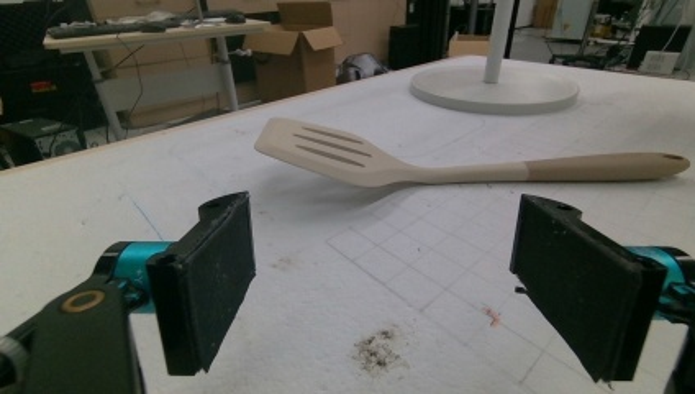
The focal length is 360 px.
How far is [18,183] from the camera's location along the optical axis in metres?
0.292

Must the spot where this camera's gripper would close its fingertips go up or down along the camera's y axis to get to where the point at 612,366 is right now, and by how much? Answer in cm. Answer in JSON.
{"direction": "down", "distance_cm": 2.5}

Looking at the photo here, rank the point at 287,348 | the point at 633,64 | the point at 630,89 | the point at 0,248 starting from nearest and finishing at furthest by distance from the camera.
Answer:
the point at 287,348
the point at 0,248
the point at 630,89
the point at 633,64

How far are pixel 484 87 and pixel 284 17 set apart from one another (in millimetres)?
2399

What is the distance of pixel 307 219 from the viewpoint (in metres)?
0.234

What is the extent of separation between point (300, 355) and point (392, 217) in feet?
0.362

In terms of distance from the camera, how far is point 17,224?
0.240m

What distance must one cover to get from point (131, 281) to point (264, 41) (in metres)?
2.428

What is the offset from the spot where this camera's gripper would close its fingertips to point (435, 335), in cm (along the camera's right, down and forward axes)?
(2.9, 5.3, 4.1)

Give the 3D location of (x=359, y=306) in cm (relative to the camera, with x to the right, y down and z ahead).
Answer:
(0.6, 5.2, 17.0)

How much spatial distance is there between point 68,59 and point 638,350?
259.3cm

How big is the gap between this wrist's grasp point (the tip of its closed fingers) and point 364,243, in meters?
0.099

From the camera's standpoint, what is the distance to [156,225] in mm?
233

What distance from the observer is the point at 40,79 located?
6.502ft

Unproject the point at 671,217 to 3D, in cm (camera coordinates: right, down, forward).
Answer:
(20.4, 1.3, 22.3)

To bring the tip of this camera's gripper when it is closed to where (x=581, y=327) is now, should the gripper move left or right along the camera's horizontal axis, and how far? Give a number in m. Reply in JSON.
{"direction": "right", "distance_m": 0.040}

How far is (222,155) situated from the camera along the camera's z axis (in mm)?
326

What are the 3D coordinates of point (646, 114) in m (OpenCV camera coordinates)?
(0.327, -0.091, 0.386)

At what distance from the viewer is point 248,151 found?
0.331 m

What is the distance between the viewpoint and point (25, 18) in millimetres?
1818

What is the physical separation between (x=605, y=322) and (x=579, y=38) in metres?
4.779

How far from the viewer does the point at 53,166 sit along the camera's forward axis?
316 mm

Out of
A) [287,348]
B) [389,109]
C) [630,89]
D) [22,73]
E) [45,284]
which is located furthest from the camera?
[22,73]

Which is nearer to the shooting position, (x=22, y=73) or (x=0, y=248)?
(x=0, y=248)

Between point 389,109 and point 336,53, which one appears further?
point 336,53

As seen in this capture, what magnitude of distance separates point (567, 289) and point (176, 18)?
5.956 feet

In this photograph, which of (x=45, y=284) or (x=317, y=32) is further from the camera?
(x=317, y=32)
